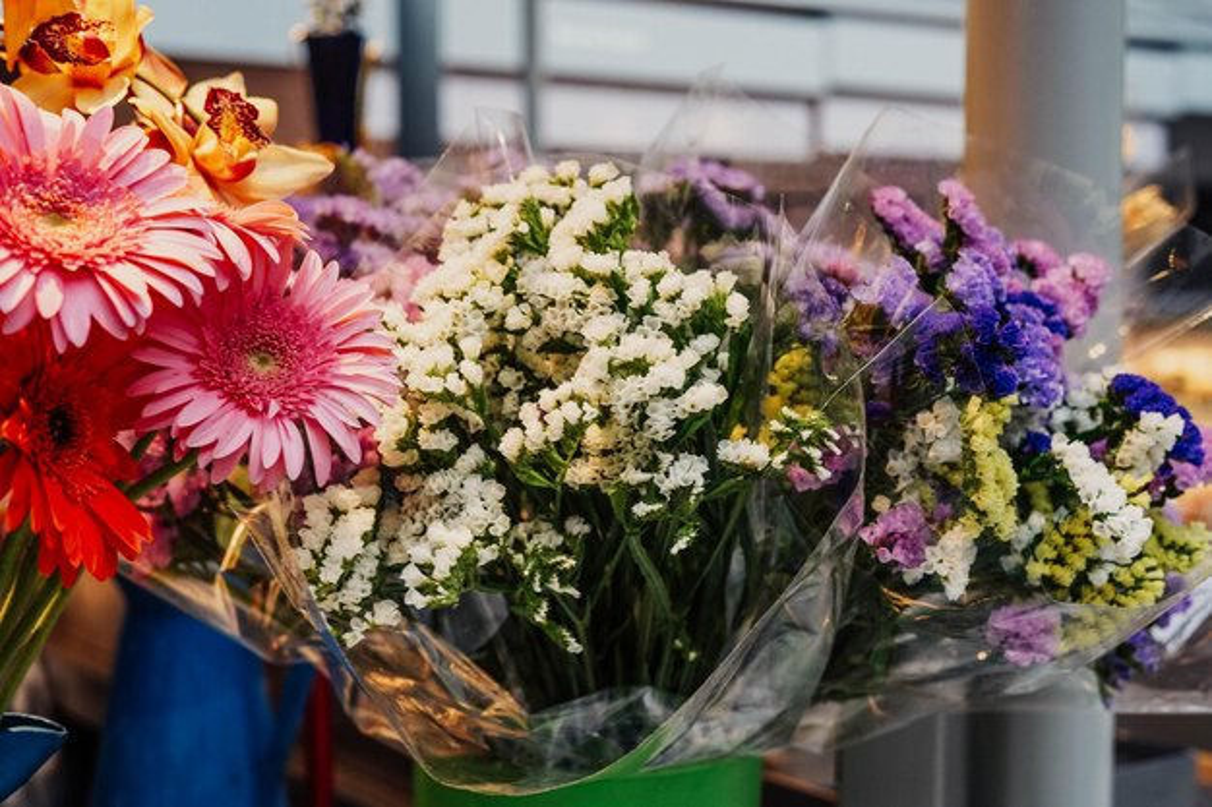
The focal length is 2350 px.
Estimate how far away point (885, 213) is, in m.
1.06
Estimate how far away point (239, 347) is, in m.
0.91
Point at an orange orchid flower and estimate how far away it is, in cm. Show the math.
Location: (227, 140)
Edge pixels: (134, 89), (312, 184)
Apparent size = √((312 - 134)² + (184 - 89)²) = 202 px
True size ≈ 8.2 cm
Distance from the camera = focal length × true size / apparent size = 2350 × 8.2 / 202 = 95.4 cm
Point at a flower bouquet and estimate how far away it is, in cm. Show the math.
Location: (587, 498)
Edge pixels: (517, 788), (668, 179)
Apparent size = √((668 - 517)² + (788 - 179)²) = 627 px
True size ≈ 26.4 cm
Distance from the camera = focal length × true size / apparent size = 2350 × 26.4 / 627 = 98.9 cm
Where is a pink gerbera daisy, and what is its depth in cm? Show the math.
Location: (270, 372)
Edge pixels: (144, 407), (390, 339)
Apparent size = √((390 - 144)² + (407 - 339)²) = 255 px
True size ≈ 9.8 cm
Distance from the camera = focal length × true size / apparent size = 2350 × 9.8 / 255 = 90.3 cm
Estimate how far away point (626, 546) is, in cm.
98.9
